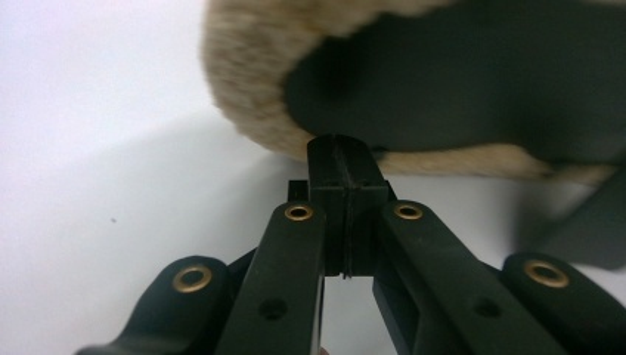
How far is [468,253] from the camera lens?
0.061 m

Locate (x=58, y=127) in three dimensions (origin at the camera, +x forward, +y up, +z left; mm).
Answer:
(143, 22, 114)

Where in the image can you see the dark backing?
[456,82]

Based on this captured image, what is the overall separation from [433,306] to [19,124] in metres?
0.180

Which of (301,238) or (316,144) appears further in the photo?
(316,144)

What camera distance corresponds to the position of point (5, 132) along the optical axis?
138 millimetres

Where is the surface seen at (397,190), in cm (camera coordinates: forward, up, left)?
(14.7, -0.6, -3.9)

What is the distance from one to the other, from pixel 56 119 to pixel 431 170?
0.564ft

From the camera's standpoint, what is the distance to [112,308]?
111 mm

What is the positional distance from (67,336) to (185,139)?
3.35 inches

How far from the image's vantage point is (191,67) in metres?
0.171

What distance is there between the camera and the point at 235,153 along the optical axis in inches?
5.82

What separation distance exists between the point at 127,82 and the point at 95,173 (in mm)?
53

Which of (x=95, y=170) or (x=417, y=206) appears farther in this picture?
(x=95, y=170)

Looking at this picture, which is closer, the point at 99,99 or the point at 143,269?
the point at 143,269

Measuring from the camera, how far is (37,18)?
175 millimetres

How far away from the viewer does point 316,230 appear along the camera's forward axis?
0.228 ft

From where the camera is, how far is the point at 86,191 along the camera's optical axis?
0.427 ft
